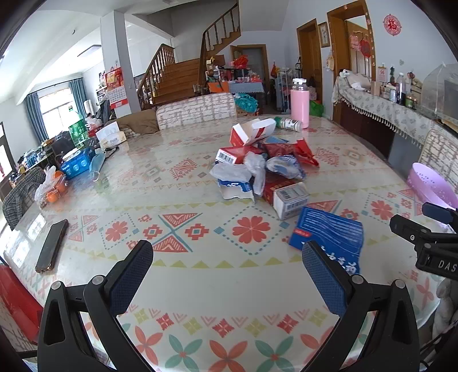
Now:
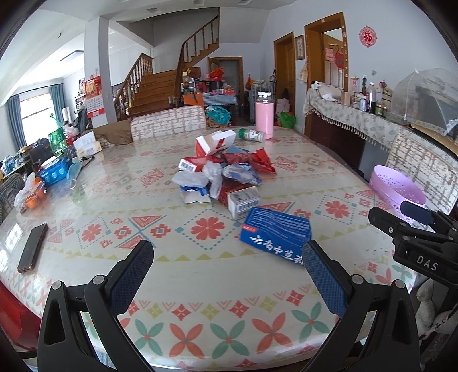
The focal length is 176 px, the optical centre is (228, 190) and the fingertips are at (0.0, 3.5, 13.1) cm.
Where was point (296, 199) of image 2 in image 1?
[342, 197]
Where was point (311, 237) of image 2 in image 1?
[362, 242]
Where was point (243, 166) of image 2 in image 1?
[288, 159]
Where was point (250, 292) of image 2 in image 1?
[299, 304]
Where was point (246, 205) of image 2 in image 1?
[294, 204]
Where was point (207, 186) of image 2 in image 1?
[250, 180]
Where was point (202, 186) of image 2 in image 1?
[245, 181]
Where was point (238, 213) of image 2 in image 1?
[286, 212]
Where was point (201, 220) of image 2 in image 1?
[243, 219]
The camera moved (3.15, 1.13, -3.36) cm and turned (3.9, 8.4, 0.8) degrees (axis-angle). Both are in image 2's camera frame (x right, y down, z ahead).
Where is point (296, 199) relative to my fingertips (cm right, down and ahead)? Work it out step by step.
Match in image 1: (342, 197)
Lens distortion: too large to triangulate
Depth ≈ 33.2 cm
Right of the camera ≈ 13.6 cm
Down from the camera ≈ 1.9 cm
From the fingertips = (right, down, depth) − fingertips = (13.6, 1.9, 33.2) − (0.0, 3.5, 13.1) = (13.6, -1.6, 20.1) cm
Between the fingers? no
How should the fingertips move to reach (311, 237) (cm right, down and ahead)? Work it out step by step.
Match in image 1: (362, 242)
Lens distortion: too large to triangulate
Depth ≈ 21.8 cm
Right of the camera ≈ 11.5 cm
Down from the camera ≈ 6.5 cm
From the fingertips = (right, down, depth) − fingertips = (11.5, 6.5, 21.8) − (0.0, 3.5, 13.1) = (11.5, 3.0, 8.7) cm
Between the fingers? no
